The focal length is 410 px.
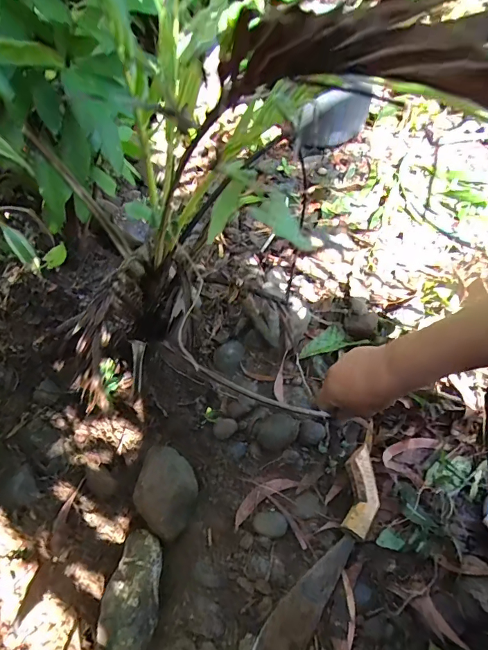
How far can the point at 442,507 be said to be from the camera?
21.50 inches

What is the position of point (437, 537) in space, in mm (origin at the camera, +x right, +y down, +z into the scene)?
(251, 276, 530)

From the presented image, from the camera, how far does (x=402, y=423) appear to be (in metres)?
0.609

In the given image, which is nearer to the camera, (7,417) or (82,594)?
(82,594)

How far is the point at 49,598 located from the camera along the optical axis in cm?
45.8

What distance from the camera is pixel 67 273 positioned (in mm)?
747

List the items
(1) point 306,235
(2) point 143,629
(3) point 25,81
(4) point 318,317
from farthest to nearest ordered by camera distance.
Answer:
(1) point 306,235 → (4) point 318,317 → (3) point 25,81 → (2) point 143,629

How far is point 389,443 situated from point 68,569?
0.450 m

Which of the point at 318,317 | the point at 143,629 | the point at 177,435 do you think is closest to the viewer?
the point at 143,629

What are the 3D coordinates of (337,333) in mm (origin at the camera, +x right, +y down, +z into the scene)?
(163, 15, 712)

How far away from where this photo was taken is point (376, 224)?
91.8cm

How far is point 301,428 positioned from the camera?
0.622 m

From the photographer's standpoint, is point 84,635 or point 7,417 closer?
point 84,635

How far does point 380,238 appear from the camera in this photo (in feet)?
2.929

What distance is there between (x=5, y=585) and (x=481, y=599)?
0.535 meters

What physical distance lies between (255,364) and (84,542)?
0.358 meters

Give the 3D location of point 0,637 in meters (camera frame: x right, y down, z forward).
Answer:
(-0.252, 0.323, 0.423)

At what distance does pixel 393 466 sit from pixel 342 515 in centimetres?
10.1

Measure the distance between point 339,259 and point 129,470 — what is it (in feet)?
1.797

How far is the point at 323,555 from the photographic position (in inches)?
20.75

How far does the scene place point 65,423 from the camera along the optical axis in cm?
58.1

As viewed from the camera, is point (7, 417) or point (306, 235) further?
point (306, 235)

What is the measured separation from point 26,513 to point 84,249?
45.5 centimetres
